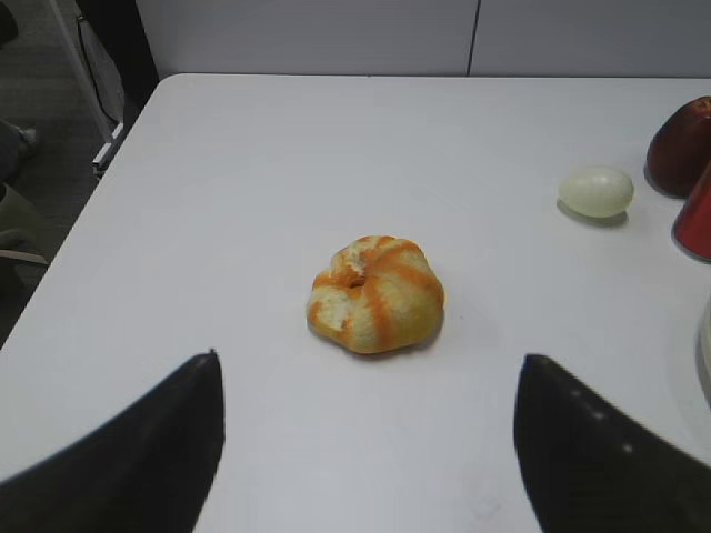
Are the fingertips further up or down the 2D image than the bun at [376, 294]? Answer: down
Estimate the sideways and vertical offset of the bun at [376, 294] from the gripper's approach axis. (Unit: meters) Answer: right: 0.009 m / down: 0.098 m
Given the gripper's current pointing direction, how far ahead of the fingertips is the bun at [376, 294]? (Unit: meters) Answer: about 0.263 m
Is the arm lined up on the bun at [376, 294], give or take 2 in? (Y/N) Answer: N
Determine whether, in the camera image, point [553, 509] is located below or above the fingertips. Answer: below
